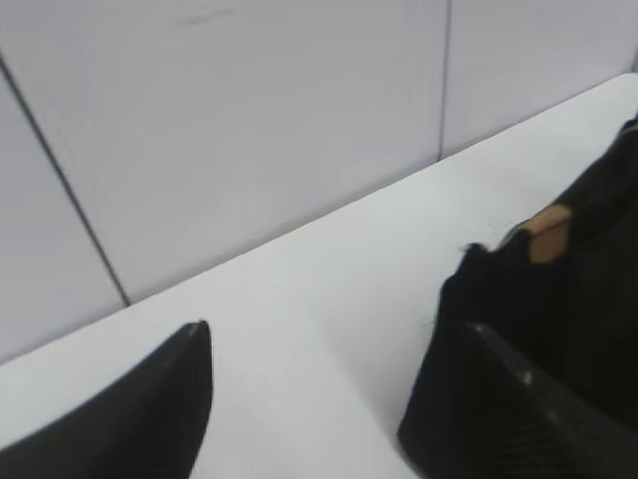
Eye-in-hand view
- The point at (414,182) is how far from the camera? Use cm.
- ~56.2 centimetres
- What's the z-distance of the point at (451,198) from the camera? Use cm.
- ~53.5 centimetres
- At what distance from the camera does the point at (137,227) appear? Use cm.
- ~44.7 centimetres
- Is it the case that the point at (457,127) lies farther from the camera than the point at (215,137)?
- yes
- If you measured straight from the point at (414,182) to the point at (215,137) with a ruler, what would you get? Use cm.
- ~23.5 centimetres
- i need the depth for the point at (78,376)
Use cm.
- ~40.9 centimetres
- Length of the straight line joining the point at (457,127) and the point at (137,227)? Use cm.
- ~38.8 centimetres
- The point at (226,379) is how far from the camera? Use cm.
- ~39.2 centimetres
